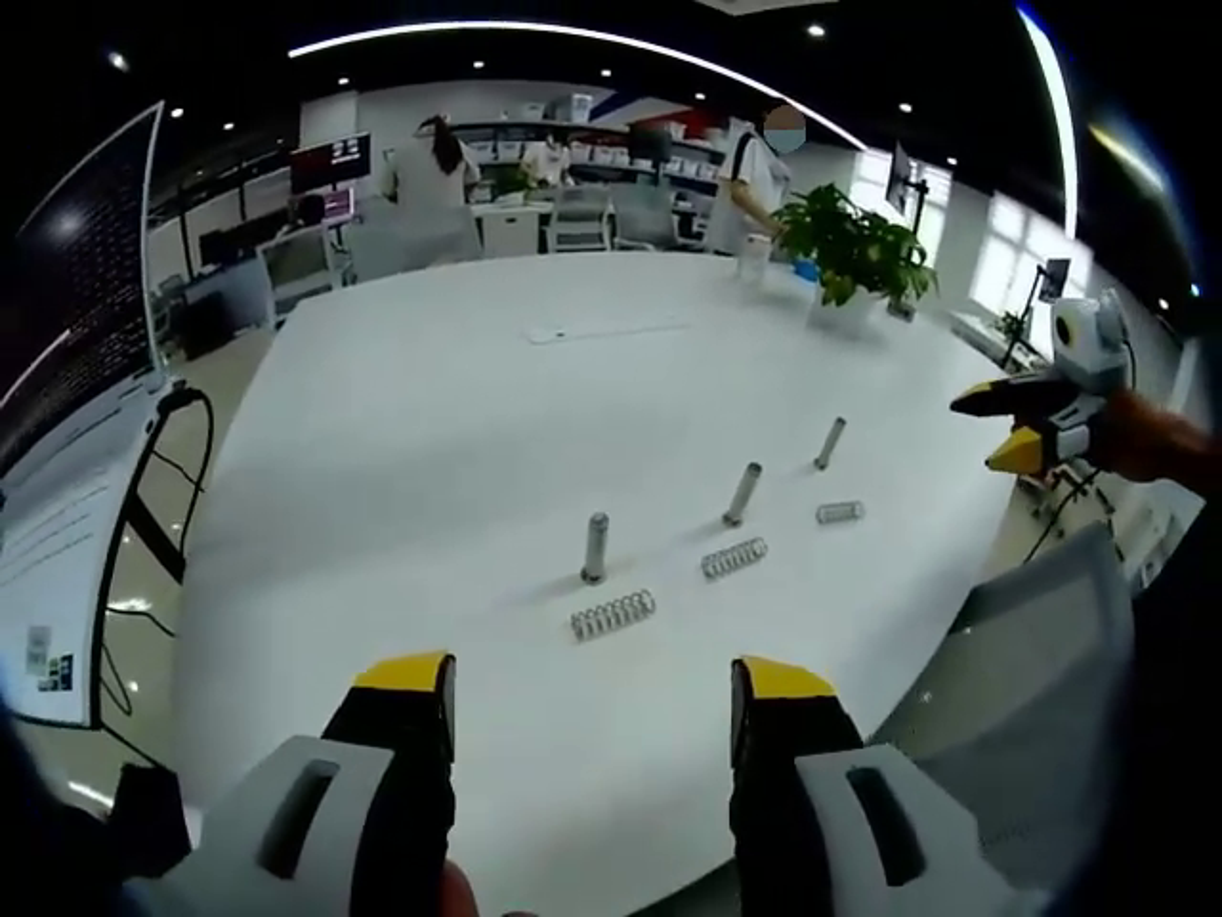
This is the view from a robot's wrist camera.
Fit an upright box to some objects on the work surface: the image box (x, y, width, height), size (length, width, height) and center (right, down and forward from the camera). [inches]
- metal bolt: [580, 512, 29, 73], [0.5, 0.3, 2.3], [-0.4, 2.4, 9.8] in

